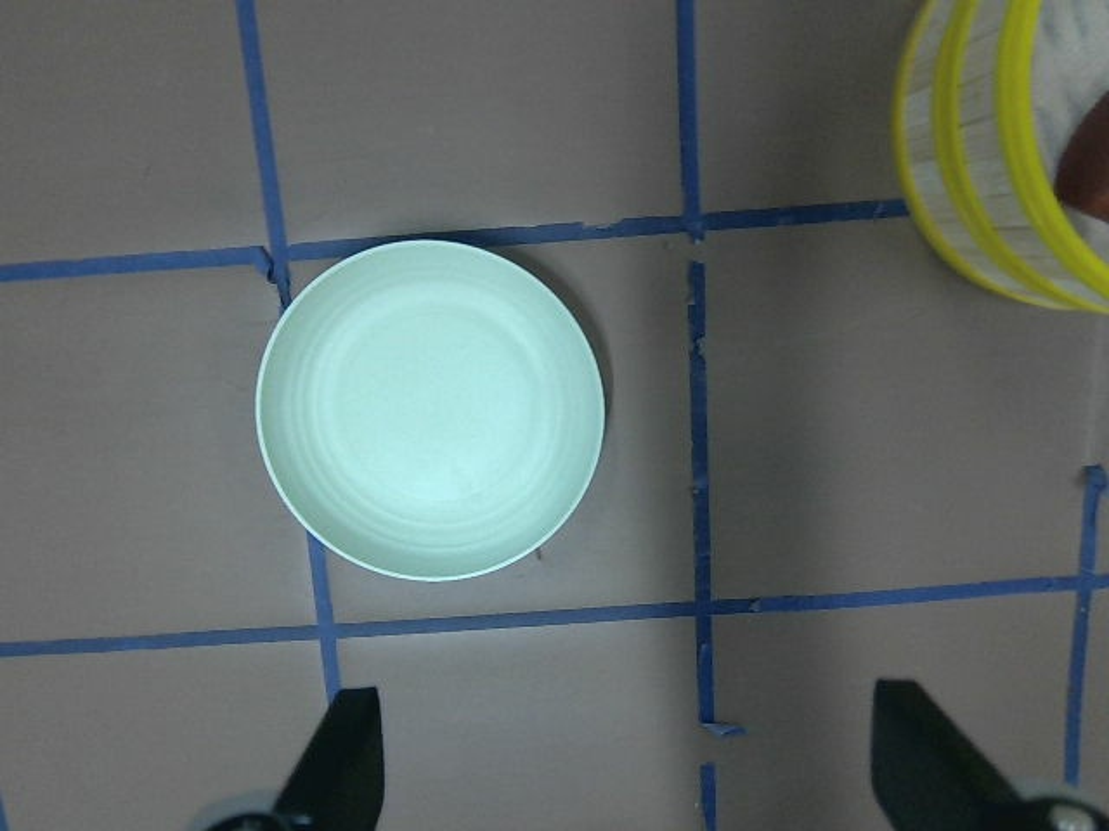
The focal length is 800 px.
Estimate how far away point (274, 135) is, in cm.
45.4
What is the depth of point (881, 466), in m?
0.493
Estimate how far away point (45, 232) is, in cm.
46.6
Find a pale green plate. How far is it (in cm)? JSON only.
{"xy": [428, 407], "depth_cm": 48.4}
